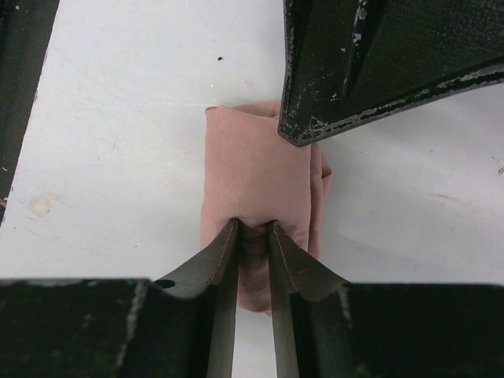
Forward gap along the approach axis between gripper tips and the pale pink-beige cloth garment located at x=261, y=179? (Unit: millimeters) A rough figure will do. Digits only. 7
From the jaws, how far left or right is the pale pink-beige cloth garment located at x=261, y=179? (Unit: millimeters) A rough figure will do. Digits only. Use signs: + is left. -4
